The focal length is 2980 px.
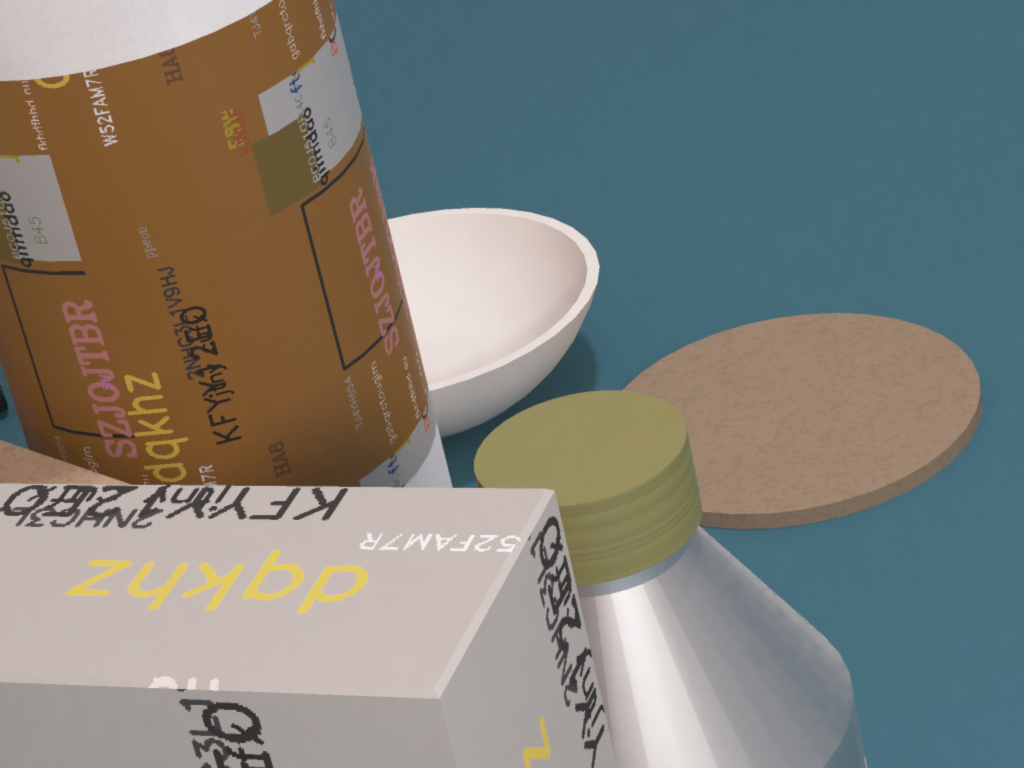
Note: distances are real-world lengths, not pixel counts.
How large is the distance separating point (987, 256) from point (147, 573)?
0.43 meters

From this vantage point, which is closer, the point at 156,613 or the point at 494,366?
the point at 156,613

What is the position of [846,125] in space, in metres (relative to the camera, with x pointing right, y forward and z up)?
(0.095, 0.845, 0.073)

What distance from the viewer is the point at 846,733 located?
0.42 meters

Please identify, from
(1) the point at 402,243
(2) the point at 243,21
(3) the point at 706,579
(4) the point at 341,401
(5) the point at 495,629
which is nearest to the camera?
(5) the point at 495,629

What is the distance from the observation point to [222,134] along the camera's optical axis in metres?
0.58

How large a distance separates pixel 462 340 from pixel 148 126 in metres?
0.20

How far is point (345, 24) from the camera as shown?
98.8 cm

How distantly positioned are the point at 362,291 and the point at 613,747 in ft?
0.74

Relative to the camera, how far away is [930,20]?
2.941ft

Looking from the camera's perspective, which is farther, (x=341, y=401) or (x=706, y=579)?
(x=341, y=401)

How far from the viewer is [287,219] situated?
0.60 m

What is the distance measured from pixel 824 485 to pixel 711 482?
2.7cm

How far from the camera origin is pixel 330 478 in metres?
0.62

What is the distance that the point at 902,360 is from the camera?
0.72 meters

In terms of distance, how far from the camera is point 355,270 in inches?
24.27

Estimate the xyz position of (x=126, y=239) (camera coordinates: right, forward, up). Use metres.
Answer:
(-0.076, 0.588, 0.029)

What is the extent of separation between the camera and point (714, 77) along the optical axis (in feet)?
2.92

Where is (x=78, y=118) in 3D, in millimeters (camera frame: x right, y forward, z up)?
(-84, 575, 51)

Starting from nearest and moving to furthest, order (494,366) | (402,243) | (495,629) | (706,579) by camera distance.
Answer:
(495,629)
(706,579)
(494,366)
(402,243)

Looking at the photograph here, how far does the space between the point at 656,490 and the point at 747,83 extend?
1.621ft

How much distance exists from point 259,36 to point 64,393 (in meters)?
0.09

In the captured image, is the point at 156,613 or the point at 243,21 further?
the point at 243,21
